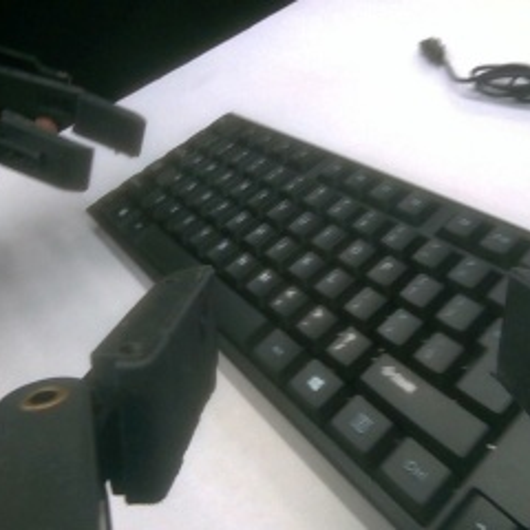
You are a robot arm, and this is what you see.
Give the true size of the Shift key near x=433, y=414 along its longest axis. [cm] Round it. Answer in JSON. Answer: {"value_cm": 4}
